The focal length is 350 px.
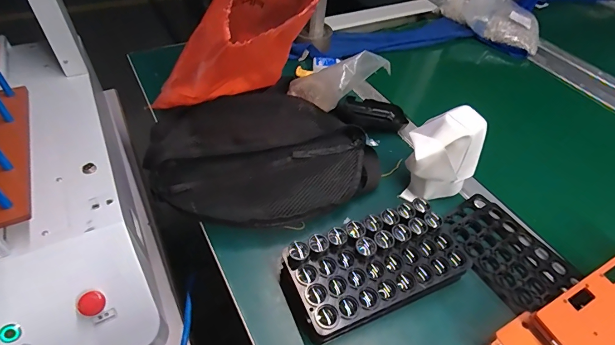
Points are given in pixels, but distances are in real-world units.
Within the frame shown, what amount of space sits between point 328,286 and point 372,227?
85mm

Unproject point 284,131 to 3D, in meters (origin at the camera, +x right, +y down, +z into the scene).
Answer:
(-0.034, -0.061, 0.517)

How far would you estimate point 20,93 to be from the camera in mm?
525

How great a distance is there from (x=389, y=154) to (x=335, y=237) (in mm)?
216

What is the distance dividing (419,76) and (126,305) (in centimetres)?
104.9

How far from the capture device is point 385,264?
15.41 inches

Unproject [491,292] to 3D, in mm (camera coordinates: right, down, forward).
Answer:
(222, 144, 424)

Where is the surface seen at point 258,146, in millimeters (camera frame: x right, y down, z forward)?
(-69, -37, 500)

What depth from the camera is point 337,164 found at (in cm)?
49.1

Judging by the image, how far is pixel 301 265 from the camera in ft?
1.235

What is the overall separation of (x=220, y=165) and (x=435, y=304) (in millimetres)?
321

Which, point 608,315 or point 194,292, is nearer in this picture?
point 608,315

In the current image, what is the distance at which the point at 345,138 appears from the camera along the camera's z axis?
51.9 centimetres

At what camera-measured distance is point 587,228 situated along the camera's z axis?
28.51 inches

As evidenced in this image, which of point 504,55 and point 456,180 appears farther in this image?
point 504,55

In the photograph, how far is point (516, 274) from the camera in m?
0.423

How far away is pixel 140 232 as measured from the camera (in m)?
0.592

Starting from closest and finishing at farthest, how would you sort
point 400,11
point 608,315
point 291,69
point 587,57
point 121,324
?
point 608,315 < point 121,324 < point 291,69 < point 400,11 < point 587,57

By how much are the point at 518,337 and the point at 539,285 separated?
99 mm

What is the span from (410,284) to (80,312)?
1.276 feet

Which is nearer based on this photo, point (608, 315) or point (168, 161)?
point (608, 315)

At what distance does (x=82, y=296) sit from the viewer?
1.403 feet

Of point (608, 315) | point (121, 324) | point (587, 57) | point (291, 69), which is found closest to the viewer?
point (608, 315)
